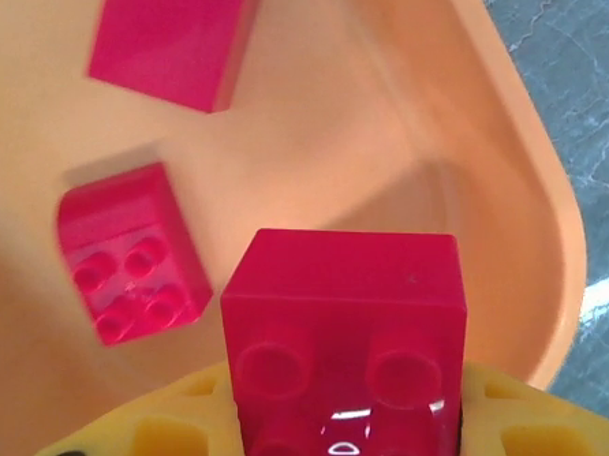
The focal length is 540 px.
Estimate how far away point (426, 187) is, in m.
0.17
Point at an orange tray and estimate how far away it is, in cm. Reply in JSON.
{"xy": [559, 238], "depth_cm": 11.9}
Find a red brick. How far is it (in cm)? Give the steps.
Position in the image: (343, 333)
Endpoints: (231, 377), (460, 377)
Span in pixels = 460 - 231 = 229 px
Actual span ≈ 2.8 cm
Distance from the camera = focal length · actual span / span in pixels = 540 · 2.8 / 229 = 6.6 cm
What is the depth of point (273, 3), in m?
0.16
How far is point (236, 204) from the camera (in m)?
0.17
